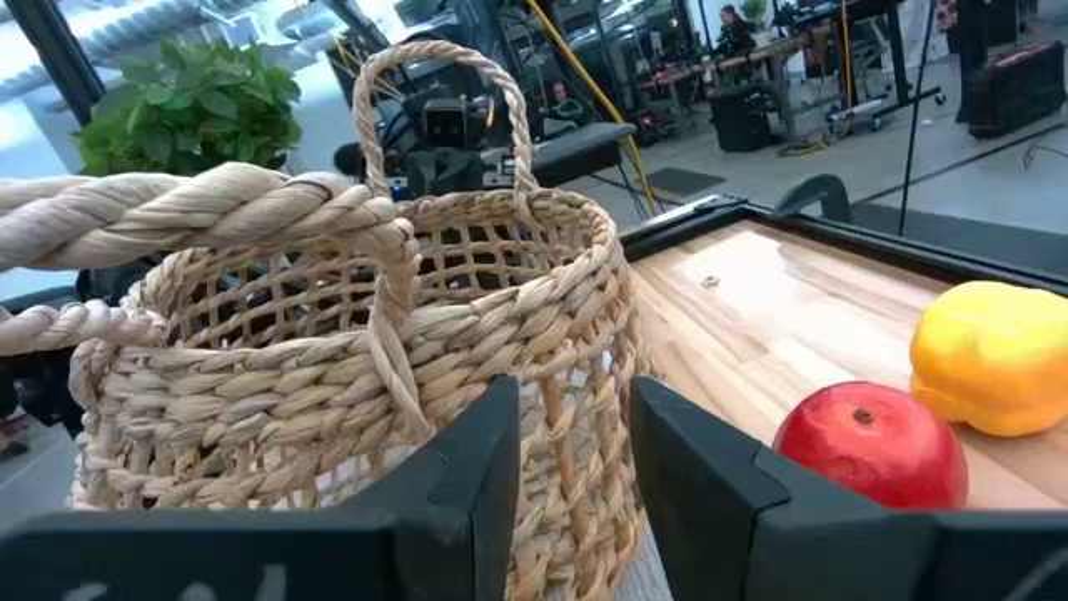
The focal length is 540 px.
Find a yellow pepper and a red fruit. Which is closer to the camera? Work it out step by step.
Yellow pepper: at (992, 331), depth ≈ 27.3 cm
Red fruit: at (870, 439), depth ≈ 23.2 cm
Comparison: 23.2 < 27.3
Closer: red fruit
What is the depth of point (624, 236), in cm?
83.2
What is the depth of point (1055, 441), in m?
0.275
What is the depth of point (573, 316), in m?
0.195
